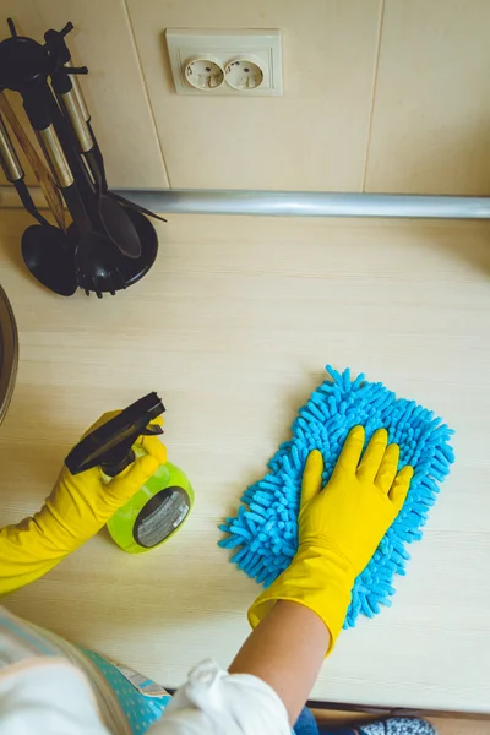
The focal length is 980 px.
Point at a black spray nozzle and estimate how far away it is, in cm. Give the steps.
Location: (116, 437)
Edge pixels: (71, 473), (162, 403)
Size in pixels = sqrt((162 - 71)**2 + (473 - 403)**2) = 115 px
True size ~ 11.5 cm
Depth = focal length * true size / size in pixels = 980 * 11.5 / 115 = 98.0 cm
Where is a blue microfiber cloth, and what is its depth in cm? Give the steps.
Location: (330, 434)
Edge pixels: (251, 576), (415, 404)
Size in pixels = sqrt((415 - 251)**2 + (576 - 404)**2) = 238 px
True size ~ 26.2 cm
Depth = focal length * true size / size in pixels = 980 * 26.2 / 238 = 107.9 cm
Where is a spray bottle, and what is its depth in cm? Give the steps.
Location: (153, 495)
Edge pixels: (114, 417), (159, 544)
Size in pixels = sqrt((159 - 114)**2 + (544 - 417)**2) = 135 px
True size ~ 14.6 cm
Depth = focal length * true size / size in pixels = 980 * 14.6 / 135 = 106.0 cm
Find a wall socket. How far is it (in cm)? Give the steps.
Location: (226, 61)
Edge pixels: (169, 56), (281, 66)
Size in pixels = sqrt((281 - 169)**2 + (66 - 56)**2) = 112 px
True size ~ 13.0 cm
Depth = focal length * true size / size in pixels = 980 * 13.0 / 112 = 113.8 cm
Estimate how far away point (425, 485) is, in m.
1.068
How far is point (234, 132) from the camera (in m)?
1.219
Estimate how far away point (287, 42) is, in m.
1.112
